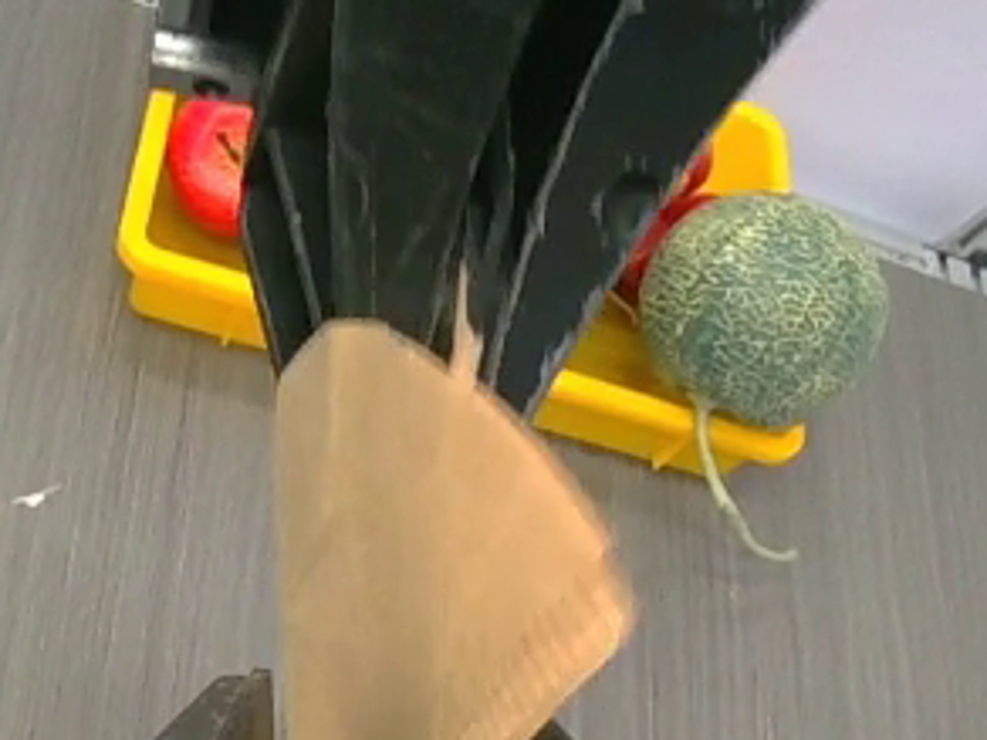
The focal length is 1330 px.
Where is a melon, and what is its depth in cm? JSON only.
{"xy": [762, 309], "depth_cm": 62.0}
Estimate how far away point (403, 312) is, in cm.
17.1
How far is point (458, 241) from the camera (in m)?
0.17
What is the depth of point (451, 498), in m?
0.13
